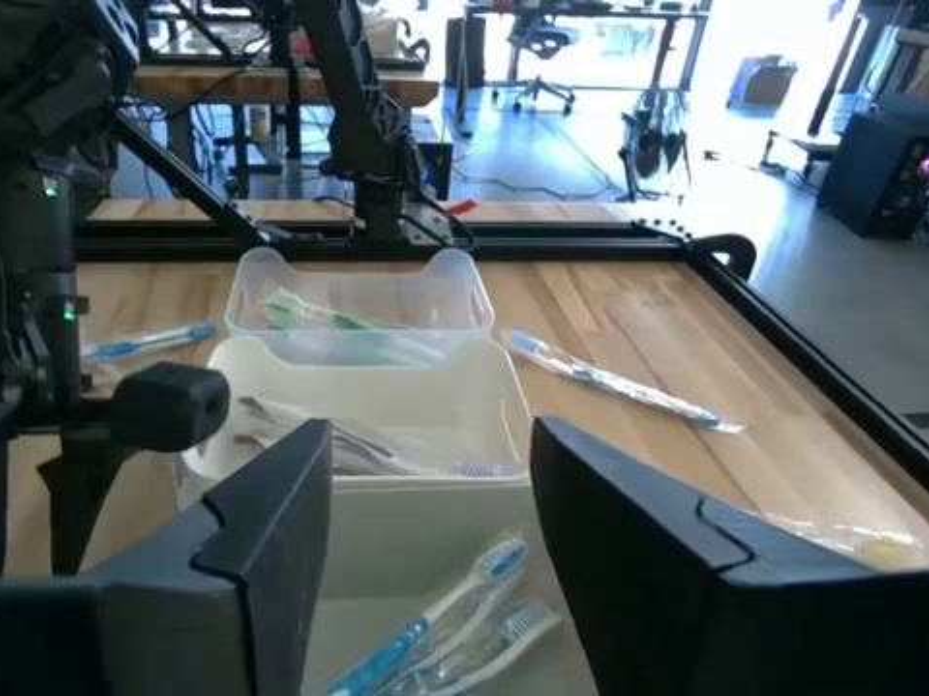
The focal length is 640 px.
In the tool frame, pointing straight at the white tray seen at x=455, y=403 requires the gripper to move down.
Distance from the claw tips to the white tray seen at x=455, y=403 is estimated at 35.0 cm.
